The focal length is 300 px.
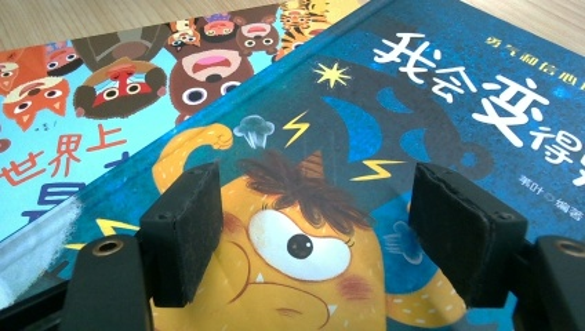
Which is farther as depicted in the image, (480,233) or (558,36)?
(558,36)

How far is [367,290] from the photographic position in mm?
94

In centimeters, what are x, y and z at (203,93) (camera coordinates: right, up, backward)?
(-4.3, 3.5, -14.7)

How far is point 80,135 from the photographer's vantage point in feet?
0.441

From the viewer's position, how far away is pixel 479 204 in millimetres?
67

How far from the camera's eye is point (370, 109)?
131 millimetres

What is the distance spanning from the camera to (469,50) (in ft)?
0.495

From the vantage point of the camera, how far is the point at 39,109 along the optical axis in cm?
14.2

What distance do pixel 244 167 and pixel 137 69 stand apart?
9.0cm

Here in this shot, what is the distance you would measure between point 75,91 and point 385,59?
0.507ft

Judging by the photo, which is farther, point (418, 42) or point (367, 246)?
point (418, 42)

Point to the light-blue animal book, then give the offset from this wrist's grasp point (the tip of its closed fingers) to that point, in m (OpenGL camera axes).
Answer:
(104,83), offset (-0.104, 0.048, -0.039)

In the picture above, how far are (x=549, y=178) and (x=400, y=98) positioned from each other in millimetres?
64

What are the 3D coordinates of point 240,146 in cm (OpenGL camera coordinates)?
(-2.1, 0.7, -12.2)

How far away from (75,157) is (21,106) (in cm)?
4.7

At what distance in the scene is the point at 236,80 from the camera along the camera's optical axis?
15.1 centimetres

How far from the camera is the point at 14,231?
111 mm

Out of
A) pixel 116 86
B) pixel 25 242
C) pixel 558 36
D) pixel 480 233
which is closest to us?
pixel 480 233
